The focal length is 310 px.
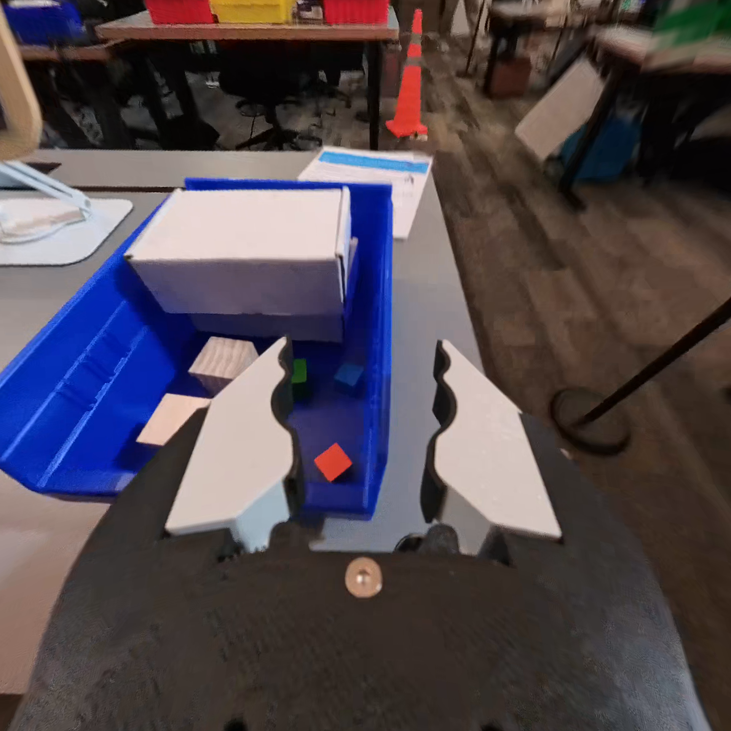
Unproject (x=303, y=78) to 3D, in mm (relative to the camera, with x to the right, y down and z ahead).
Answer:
(-379, -1748, 1866)

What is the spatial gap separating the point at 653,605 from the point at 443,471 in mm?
39

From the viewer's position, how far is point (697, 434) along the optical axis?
1.01 m

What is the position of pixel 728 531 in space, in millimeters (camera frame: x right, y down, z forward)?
(998, 455, 842)

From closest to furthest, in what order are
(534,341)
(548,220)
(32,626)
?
1. (32,626)
2. (534,341)
3. (548,220)

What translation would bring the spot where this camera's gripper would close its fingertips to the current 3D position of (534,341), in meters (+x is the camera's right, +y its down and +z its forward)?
(0.691, -0.083, 1.099)

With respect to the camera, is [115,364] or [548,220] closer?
[115,364]

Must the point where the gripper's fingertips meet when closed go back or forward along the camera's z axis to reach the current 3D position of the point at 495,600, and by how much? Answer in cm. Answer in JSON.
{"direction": "back", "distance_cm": 10.5}

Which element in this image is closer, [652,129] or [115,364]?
[115,364]

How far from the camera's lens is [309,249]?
0.728 ft

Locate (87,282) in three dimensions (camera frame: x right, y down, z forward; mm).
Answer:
(-194, -58, 214)

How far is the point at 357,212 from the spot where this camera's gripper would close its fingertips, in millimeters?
222

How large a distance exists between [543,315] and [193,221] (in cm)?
143.0

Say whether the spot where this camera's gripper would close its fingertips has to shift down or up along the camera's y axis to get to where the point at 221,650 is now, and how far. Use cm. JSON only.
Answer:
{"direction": "down", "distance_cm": 5.4}

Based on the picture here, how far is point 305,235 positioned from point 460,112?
150.19 inches

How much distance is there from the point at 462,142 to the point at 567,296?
6.215ft

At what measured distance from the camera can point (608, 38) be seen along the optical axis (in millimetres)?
1555

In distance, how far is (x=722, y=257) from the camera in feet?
5.21

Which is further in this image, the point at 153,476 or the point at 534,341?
the point at 534,341

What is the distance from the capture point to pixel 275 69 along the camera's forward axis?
1.42 metres

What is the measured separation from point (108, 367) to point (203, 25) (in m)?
1.75

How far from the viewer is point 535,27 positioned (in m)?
3.00

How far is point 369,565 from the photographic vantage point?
5.2 cm

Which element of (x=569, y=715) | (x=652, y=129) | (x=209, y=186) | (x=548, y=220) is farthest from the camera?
(x=652, y=129)

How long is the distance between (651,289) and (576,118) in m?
1.21

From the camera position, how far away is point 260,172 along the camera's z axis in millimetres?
555

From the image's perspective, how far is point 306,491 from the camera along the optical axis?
0.18m
